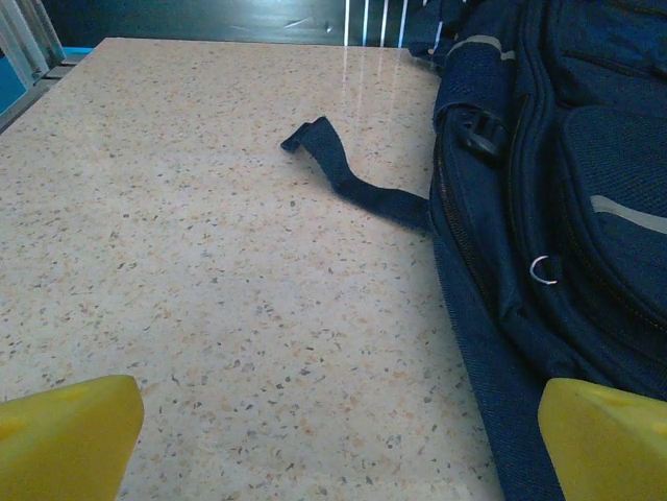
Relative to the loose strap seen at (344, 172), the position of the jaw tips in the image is lower.
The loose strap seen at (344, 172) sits 18.8 cm from the gripper's fingertips.
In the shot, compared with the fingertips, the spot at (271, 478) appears lower.
